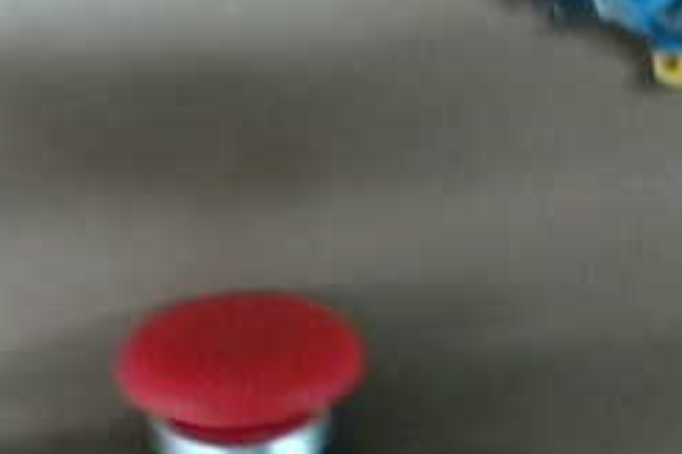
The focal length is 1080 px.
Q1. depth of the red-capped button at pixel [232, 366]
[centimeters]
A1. 16.9

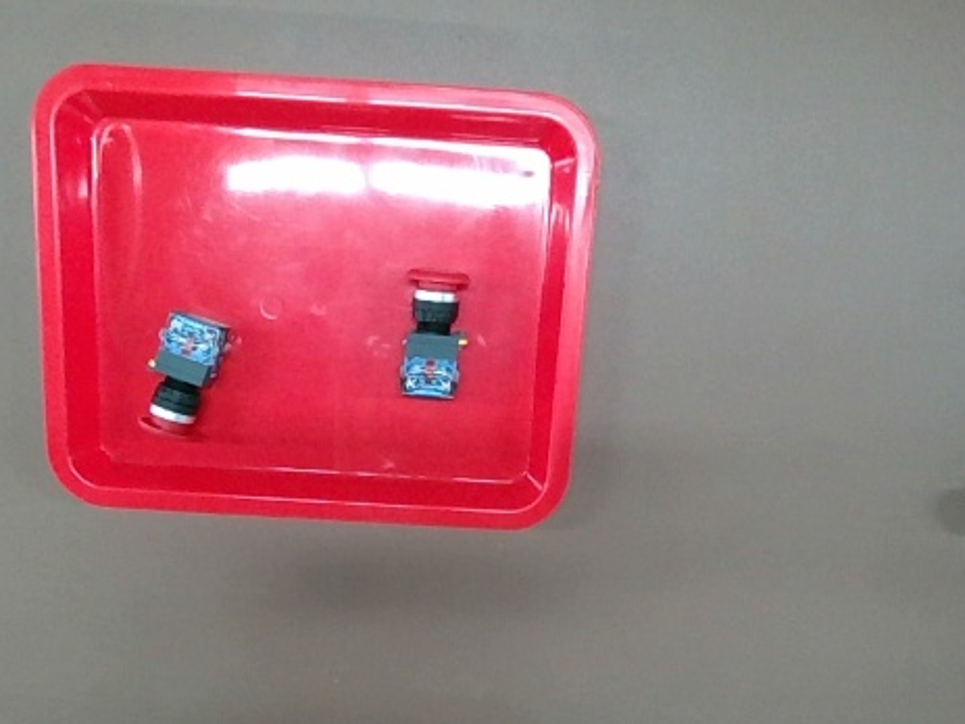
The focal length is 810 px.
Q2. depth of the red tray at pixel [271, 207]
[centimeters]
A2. 50.7

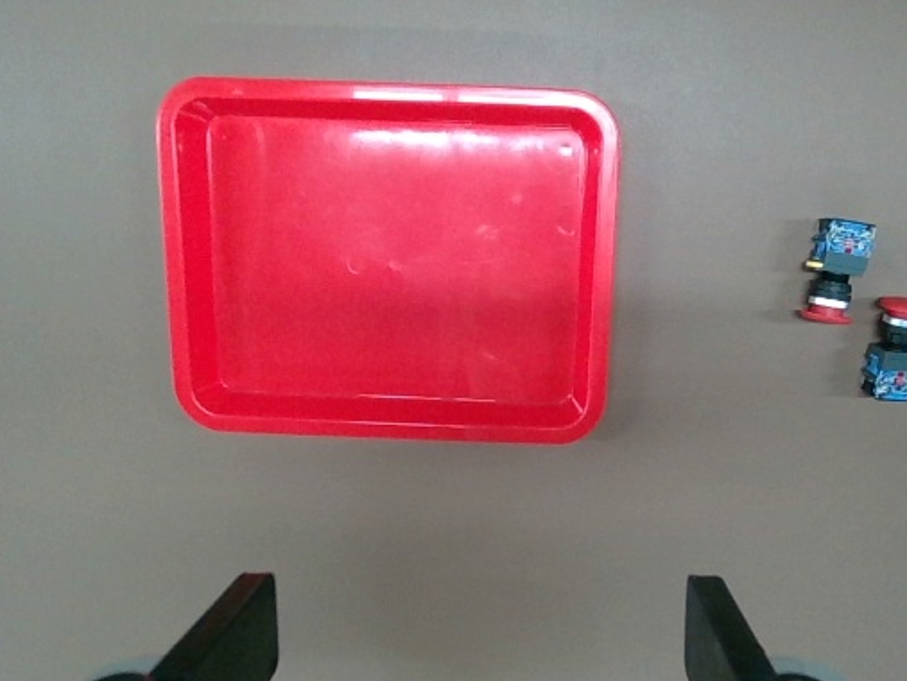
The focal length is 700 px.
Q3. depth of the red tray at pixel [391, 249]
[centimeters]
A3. 54.0

